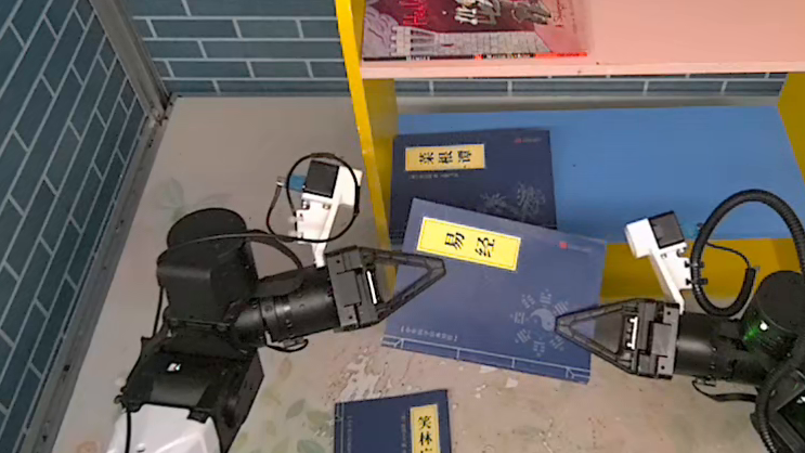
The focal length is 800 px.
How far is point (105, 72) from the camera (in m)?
1.164
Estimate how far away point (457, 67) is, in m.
0.698
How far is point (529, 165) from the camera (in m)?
0.927
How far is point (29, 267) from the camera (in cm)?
95.4
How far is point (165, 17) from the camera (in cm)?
118.1
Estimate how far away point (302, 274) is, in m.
0.661
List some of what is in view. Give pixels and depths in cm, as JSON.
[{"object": "Hamlet picture book", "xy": [444, 5], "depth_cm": 73.8}]
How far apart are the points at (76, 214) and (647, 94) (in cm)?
85.4
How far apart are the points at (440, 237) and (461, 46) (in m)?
0.172
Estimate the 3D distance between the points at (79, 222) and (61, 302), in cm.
11.4
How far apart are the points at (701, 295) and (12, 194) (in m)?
0.778
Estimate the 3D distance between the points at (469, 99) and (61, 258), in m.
0.617
